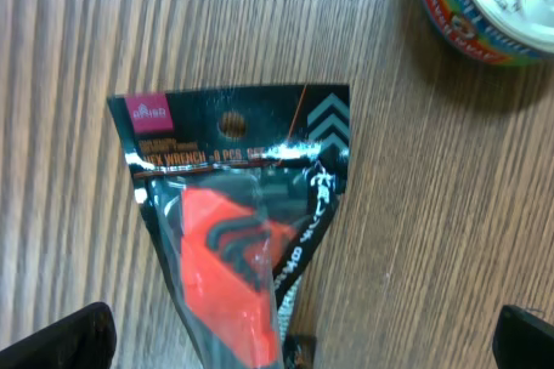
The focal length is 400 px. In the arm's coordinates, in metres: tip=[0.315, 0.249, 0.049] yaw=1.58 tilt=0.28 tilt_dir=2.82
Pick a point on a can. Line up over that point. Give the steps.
Can: pixel (520, 12)
Spot straight below the gripper: (293, 261)
Offset right in the picture ~ 0.065 m
Offset up in the picture ~ 0.079 m
Picture right, in the arm's axes = (cos(yaw), sin(yaw)) = (cos(1.58), sin(1.58)) = (-0.009, 1.000)
Picture up, in the arm's axes = (-sin(yaw), cos(yaw)) = (-1.000, -0.009)
Move = offset right * picture right + offset up * picture up = 0.065 * (-0.009, 1.000) + 0.079 * (-1.000, -0.009) = (-0.080, 0.064) m
New position = tip + move = (0.315, 0.249) + (-0.080, 0.064) = (0.235, 0.313) m
Distance to move = sqrt((-0.080)**2 + 0.064**2) = 0.102 m
Lined up to begin with (within 0.02 m)? 0.102 >= 0.02, so no
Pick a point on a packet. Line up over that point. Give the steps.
Packet: pixel (237, 151)
Spot straight below the gripper: (293, 261)
Offset right in the picture ~ -0.019 m
Offset up in the picture ~ 0.037 m
Picture right, in the arm's axes = (cos(yaw), sin(yaw)) = (cos(1.58), sin(1.58)) = (-0.009, 1.000)
Picture up, in the arm's axes = (-sin(yaw), cos(yaw)) = (-1.000, -0.009)
Move = offset right * picture right + offset up * picture up = -0.019 * (-0.009, 1.000) + 0.037 * (-1.000, -0.009) = (-0.037, -0.019) m
New position = tip + move = (0.315, 0.249) + (-0.037, -0.019) = (0.278, 0.230) m
Distance to move = sqrt((-0.037)**2 + (-0.019)**2) = 0.042 m
Lined up to begin with (within 0.02 m)? 0.042 >= 0.02, so no
